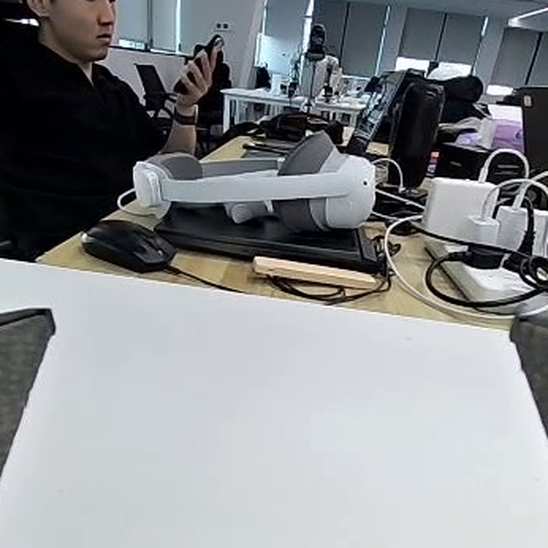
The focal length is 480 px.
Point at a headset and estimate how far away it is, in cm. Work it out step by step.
Pixel: (322, 189)
Opposite edges: (135, 182), (374, 182)
Apparent span = 374 - 135 = 239 px
Physical span ~ 28.0 cm
Distance = focal length * physical span / apparent span = 480 * 28.0 / 239 = 56.2 cm
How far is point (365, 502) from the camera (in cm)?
25.4
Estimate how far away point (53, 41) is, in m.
1.004
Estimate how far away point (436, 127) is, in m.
1.079
